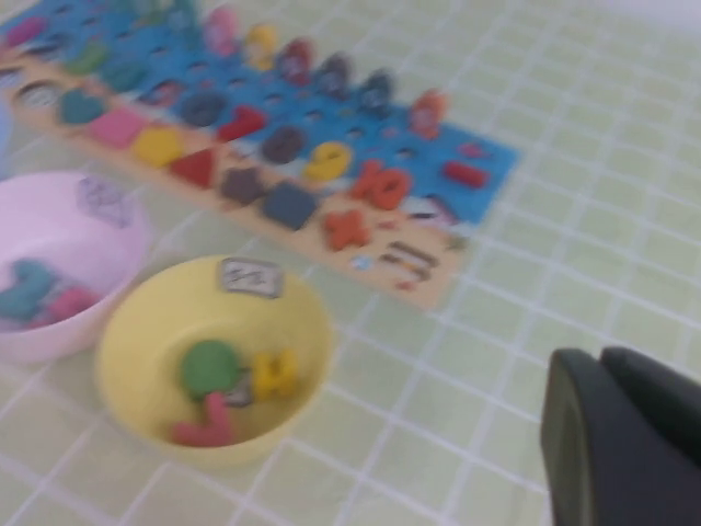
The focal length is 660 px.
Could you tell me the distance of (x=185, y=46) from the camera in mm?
575

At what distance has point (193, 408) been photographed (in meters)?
0.370

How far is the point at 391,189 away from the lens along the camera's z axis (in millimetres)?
475

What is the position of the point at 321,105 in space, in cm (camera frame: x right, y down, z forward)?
(-1.6, -13.2, 53.2)

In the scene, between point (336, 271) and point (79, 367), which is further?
point (336, 271)

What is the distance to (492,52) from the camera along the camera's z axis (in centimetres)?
61.1

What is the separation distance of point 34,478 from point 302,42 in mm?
376

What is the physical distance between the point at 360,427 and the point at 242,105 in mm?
281

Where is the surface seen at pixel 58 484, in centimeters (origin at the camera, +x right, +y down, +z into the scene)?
(-14.4, 10.9, 34.0)

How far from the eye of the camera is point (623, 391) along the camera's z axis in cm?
9.5

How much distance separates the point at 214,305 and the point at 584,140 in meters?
0.334

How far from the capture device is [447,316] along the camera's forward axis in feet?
1.388

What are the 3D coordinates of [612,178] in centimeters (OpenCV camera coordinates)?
(21.0, -7.2, 51.7)

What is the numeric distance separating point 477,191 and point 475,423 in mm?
184

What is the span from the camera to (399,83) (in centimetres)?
57.2

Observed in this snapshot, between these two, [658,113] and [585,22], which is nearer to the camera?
[658,113]

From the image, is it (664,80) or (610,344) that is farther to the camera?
(664,80)

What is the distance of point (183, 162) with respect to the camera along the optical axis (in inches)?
18.93

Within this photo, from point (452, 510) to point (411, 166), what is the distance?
25.4cm

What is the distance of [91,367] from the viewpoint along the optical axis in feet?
1.258

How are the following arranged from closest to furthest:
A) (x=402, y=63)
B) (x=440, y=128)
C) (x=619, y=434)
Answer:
(x=619, y=434), (x=440, y=128), (x=402, y=63)

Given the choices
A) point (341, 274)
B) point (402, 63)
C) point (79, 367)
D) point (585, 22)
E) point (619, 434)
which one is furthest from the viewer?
point (585, 22)

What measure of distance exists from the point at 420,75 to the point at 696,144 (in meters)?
0.235
